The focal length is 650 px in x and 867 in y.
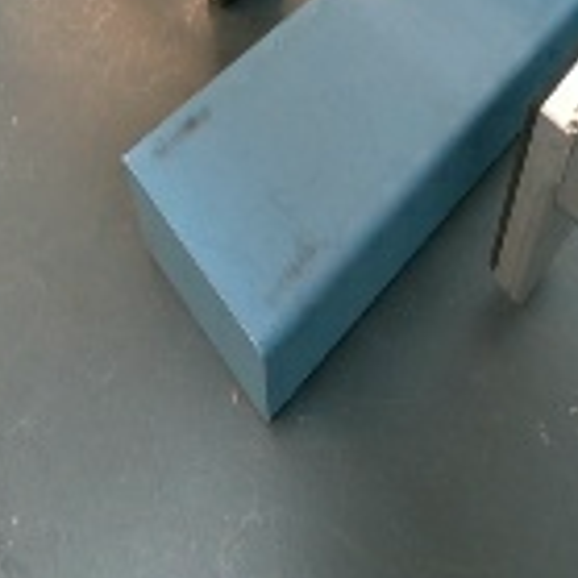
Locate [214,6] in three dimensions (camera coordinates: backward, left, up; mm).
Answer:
(-165, 19, 55)

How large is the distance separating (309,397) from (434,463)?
0.083ft

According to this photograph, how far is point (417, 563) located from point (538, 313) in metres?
0.046

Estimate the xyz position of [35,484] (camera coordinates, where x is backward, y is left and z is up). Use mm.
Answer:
(-123, 46, -26)

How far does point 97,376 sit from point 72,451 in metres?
0.011

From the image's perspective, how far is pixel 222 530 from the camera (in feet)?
0.392

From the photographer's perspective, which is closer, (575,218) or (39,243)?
(575,218)

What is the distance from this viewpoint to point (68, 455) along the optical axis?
125 millimetres

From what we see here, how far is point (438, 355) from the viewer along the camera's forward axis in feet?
0.426

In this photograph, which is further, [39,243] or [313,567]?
[39,243]

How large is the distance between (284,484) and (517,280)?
53mm

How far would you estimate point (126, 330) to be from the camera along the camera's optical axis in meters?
0.133

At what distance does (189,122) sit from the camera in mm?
119

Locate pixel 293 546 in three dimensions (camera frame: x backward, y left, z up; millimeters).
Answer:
(-118, -1, -34)

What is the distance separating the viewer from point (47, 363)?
13.1 centimetres

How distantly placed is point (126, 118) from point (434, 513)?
94 mm

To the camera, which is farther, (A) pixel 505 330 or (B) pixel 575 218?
(A) pixel 505 330

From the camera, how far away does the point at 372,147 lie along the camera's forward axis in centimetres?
11.7

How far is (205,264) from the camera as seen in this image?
0.356ft

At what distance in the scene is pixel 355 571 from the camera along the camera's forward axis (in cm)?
11.6

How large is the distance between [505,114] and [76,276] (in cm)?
9.2
